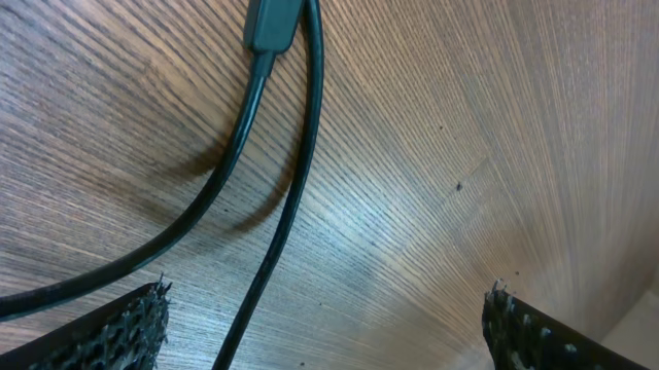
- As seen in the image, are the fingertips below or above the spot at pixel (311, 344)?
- In the image, the fingertips are above the spot at pixel (311, 344).
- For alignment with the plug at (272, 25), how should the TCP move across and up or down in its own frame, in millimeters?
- Move 18 millimeters left and 72 millimeters up.
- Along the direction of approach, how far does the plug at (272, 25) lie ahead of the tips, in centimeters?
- 4.7 centimeters.
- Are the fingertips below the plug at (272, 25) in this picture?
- Yes.
